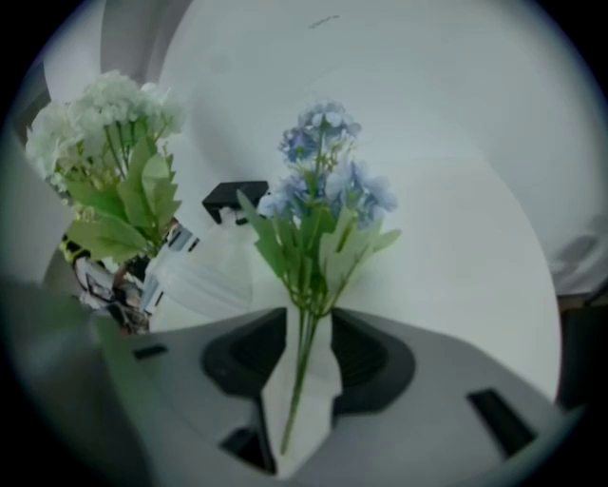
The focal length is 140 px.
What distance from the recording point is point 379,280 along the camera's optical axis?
0.127 meters

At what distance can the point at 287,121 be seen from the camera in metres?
0.253

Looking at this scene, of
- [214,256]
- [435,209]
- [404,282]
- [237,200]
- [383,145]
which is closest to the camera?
[404,282]

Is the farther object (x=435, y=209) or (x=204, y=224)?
(x=204, y=224)

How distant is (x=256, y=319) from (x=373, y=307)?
0.099m

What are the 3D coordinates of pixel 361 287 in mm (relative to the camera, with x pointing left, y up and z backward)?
(-55, -48, -131)

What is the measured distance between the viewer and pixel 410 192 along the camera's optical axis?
17.3 centimetres

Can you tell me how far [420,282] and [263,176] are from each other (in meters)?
0.452

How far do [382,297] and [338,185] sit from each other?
0.345 feet

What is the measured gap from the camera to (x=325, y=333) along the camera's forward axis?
0.117 meters

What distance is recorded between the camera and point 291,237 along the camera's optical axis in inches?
4.28

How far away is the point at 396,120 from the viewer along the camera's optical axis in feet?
0.581

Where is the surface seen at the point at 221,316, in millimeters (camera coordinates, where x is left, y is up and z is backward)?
(102, -95, -148)

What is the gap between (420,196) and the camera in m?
0.162

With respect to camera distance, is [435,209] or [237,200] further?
[237,200]

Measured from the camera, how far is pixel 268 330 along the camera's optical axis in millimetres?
78

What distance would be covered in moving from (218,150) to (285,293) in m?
0.494

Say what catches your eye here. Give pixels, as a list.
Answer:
- blue flower sprig (323, 189)
